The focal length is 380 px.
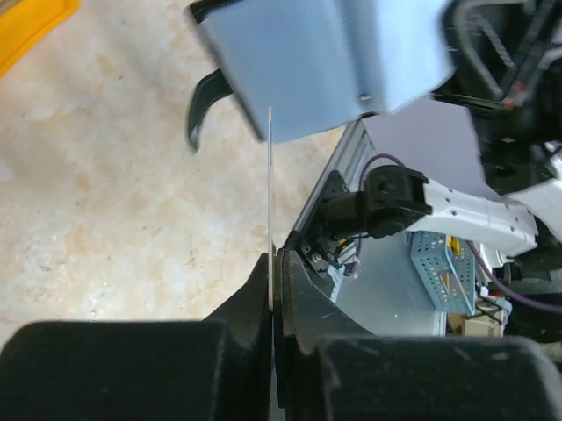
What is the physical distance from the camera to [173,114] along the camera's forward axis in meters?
0.39

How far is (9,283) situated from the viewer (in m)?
0.24

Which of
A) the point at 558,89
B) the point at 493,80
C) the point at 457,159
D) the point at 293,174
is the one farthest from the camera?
the point at 457,159

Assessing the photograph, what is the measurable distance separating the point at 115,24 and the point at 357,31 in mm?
261

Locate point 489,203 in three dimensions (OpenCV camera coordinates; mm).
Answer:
(286, -9, 519)

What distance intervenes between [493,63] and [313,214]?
337 millimetres

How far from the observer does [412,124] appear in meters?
0.77

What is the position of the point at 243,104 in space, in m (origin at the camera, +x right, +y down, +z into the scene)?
(-0.023, -0.065, 0.233)

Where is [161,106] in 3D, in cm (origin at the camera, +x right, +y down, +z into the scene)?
(-11.9, -10.3, 37.6)

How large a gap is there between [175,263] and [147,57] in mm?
205

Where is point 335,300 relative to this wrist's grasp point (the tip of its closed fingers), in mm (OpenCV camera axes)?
(80, 113, 409)

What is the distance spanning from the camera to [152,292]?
0.33 metres

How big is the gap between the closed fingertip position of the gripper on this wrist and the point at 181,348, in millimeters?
116

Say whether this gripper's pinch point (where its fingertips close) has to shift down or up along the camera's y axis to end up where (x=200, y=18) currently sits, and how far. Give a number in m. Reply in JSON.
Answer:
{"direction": "up", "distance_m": 0.118}

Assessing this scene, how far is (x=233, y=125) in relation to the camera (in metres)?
0.46

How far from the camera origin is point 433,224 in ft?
1.66

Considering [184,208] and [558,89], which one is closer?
[558,89]

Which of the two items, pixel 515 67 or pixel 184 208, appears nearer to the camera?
pixel 515 67

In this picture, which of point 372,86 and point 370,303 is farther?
point 370,303

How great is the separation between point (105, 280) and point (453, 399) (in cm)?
30.5

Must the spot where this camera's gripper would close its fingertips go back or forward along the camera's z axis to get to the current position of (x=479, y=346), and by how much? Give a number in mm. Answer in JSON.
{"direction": "back", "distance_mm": 115}

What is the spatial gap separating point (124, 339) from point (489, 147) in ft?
1.30

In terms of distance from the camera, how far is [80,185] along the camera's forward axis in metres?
0.29

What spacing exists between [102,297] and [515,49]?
344 mm

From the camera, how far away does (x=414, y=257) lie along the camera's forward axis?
852 mm

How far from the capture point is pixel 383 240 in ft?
2.49

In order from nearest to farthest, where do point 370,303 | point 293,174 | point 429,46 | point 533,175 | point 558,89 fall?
1. point 429,46
2. point 558,89
3. point 533,175
4. point 293,174
5. point 370,303
